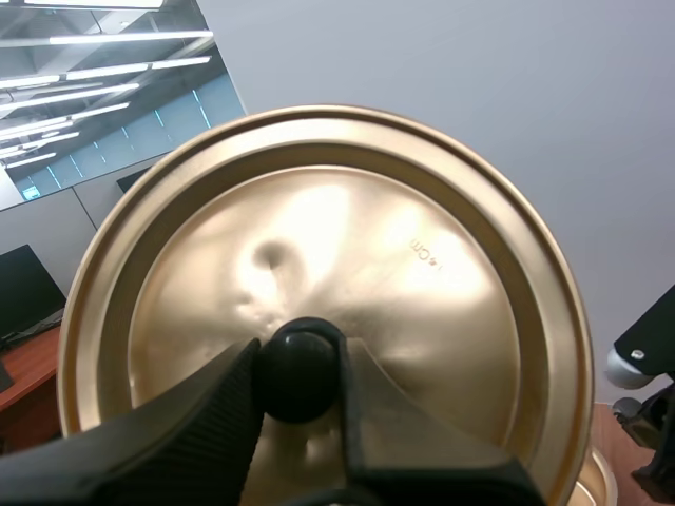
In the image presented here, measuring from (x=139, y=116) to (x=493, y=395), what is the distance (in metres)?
5.216

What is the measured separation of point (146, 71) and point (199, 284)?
5.201 metres

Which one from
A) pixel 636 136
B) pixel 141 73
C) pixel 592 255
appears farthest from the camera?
pixel 141 73

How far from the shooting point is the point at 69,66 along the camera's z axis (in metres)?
4.096

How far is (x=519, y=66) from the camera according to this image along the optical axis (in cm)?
46.3

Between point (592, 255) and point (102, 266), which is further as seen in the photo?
point (592, 255)

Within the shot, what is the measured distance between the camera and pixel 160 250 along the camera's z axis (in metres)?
0.151

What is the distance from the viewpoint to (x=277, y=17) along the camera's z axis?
573mm

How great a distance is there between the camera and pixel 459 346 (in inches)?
5.37

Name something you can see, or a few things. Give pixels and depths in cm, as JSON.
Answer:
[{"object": "gold lid", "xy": [443, 306], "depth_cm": 13.9}]

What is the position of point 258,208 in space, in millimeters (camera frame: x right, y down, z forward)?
(-31, -16, 150)

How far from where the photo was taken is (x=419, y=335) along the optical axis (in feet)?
0.452

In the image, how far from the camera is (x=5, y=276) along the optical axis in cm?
200.9

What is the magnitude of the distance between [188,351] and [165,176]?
2.51 inches

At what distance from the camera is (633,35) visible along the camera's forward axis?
408 millimetres

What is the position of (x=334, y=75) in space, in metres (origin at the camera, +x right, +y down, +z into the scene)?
(-0.014, -0.246, 0.569)

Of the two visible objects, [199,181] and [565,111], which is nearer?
[199,181]

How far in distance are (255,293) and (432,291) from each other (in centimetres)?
6.2
